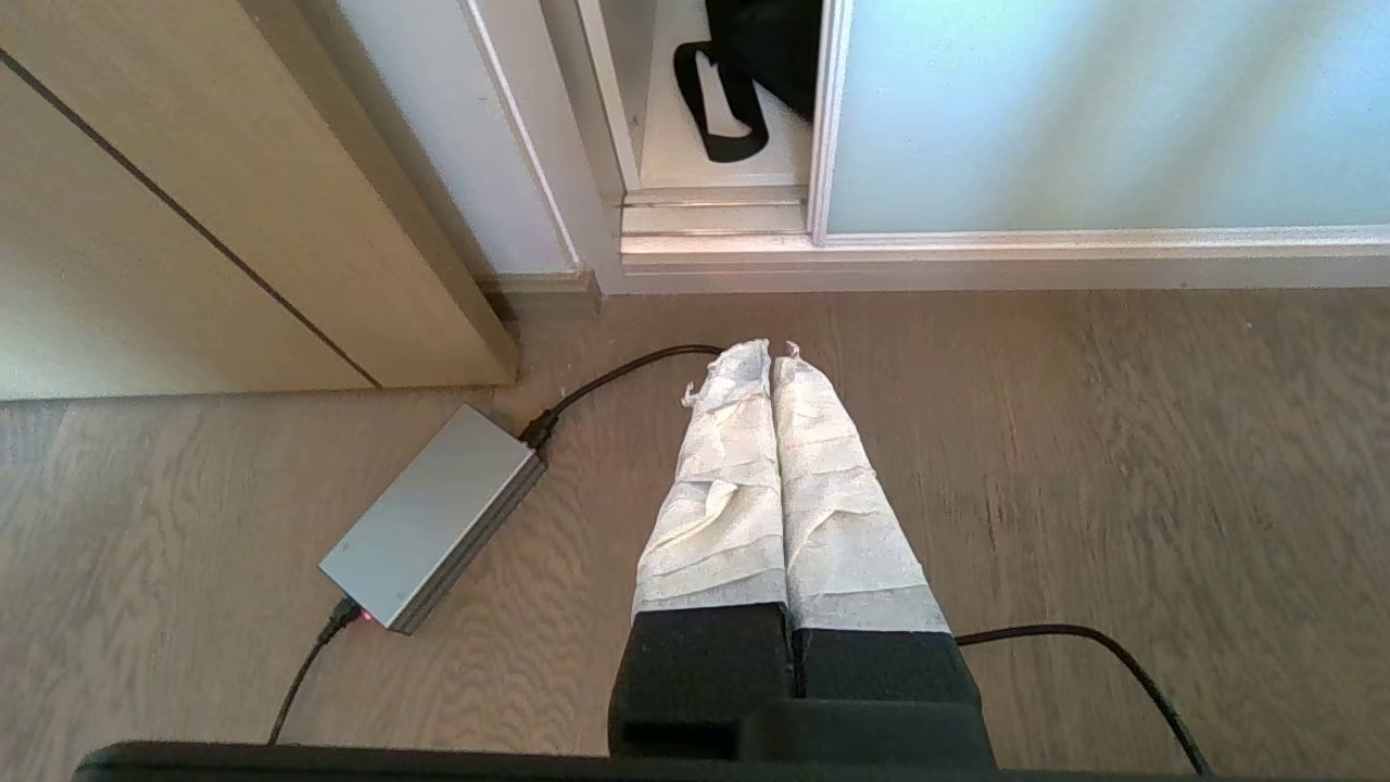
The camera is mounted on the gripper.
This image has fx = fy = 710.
The horizontal direction the grey power adapter must move in the image to reach the bag at (760,47) is right.
For the grey power adapter versus the bag at (760,47) in the camera frame, the vertical direction is down.
